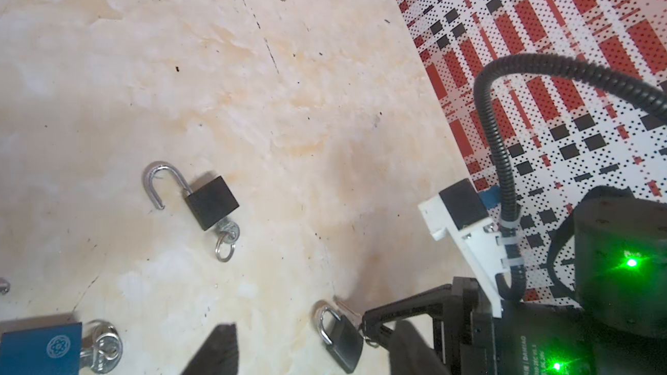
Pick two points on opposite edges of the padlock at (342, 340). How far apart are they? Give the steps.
Physical size: about 5.0 cm
Edge pixels: (319, 312), (359, 359)
Size in the image = sqrt((359 - 319)^2 + (359 - 312)^2) = 62 px
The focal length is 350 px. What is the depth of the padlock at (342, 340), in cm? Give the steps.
Depth = focal length * physical size / size in the image = 350 * 5.0 / 62 = 28.2 cm
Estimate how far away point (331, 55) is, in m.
0.456
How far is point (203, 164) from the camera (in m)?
0.285
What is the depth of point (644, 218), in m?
0.206
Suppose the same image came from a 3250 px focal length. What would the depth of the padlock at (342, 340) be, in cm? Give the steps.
Depth = focal length * physical size / size in the image = 3250 * 5.0 / 62 = 262.1 cm
